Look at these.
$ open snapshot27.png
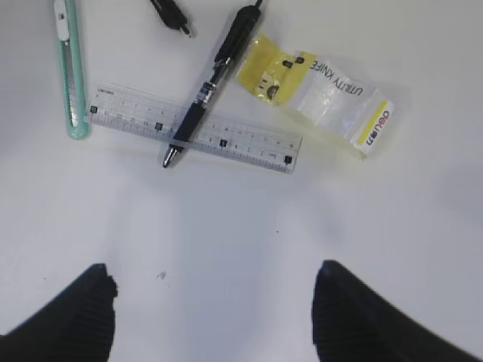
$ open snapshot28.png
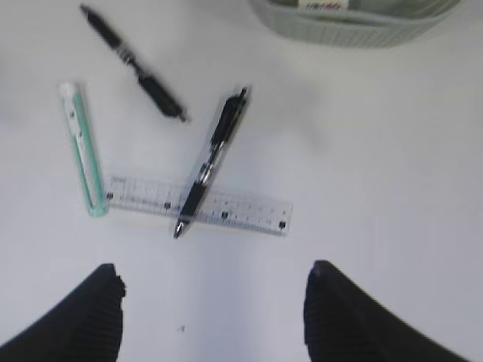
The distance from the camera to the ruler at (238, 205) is 35.8 centimetres.
